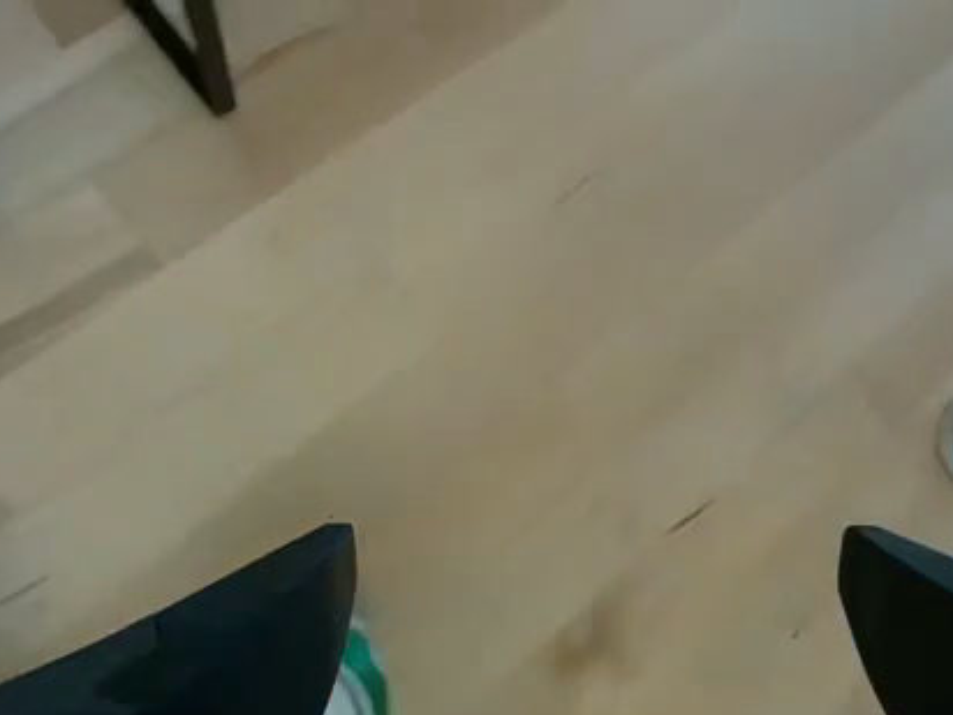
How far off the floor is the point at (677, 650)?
0 millimeters
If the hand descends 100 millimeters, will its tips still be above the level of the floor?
yes
